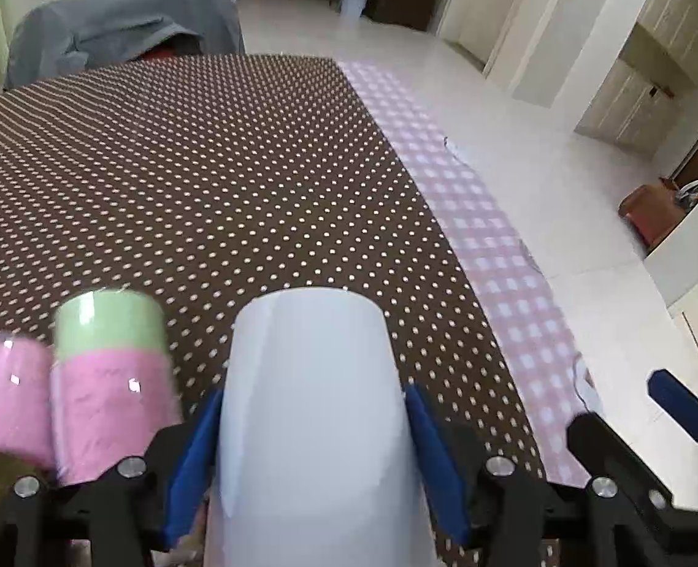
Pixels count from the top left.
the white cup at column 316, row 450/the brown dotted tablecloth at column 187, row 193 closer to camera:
the white cup
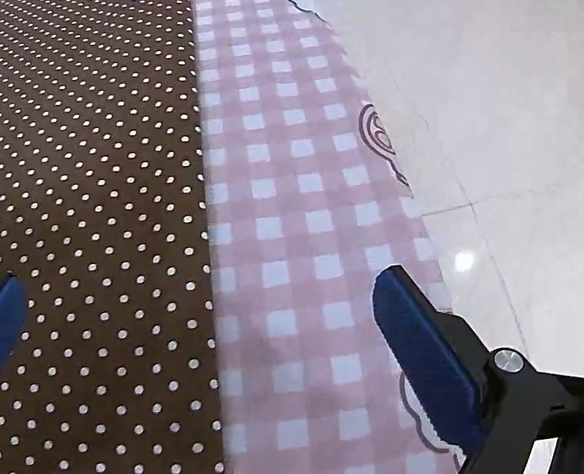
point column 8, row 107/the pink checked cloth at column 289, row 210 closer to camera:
the pink checked cloth at column 289, row 210
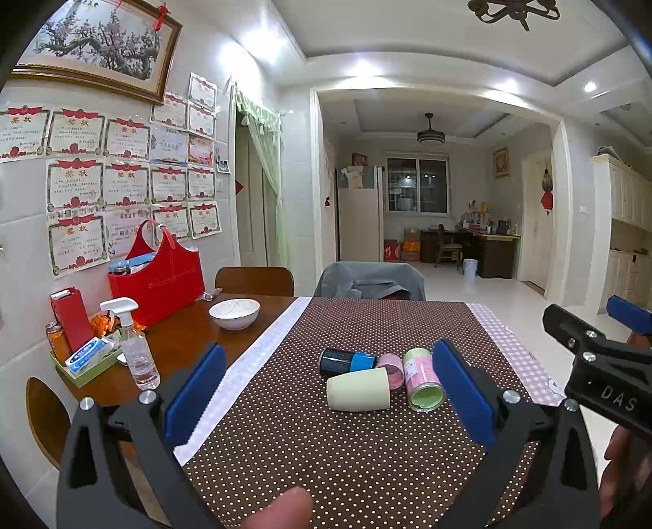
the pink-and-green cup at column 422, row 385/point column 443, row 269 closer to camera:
the pink-and-green cup at column 422, row 385
